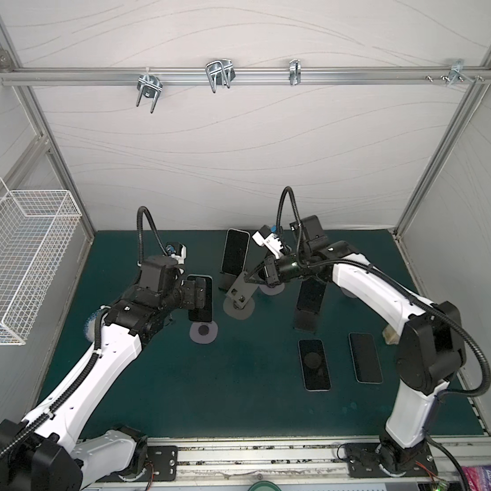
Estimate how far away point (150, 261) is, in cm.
59.1
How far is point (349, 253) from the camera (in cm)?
65.2
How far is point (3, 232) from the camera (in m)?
0.75
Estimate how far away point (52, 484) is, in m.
0.38
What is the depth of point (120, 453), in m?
0.60
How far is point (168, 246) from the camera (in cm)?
68.3
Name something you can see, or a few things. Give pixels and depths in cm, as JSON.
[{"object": "centre cracked phone", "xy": [315, 370], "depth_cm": 90.1}, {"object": "grey round stand", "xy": [202, 332], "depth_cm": 97.6}, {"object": "black stand", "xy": [301, 322], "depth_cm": 101.1}]
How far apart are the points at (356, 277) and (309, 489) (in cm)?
49.7
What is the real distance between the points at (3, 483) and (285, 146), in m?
0.96
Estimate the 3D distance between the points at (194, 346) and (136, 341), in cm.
45.3
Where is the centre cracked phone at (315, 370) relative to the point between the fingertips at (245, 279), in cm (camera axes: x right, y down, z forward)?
19.5, 25.7, 7.3
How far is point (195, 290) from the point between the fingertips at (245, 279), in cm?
15.5
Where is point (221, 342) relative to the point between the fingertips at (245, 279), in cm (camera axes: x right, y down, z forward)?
-6.8, 19.3, 12.3
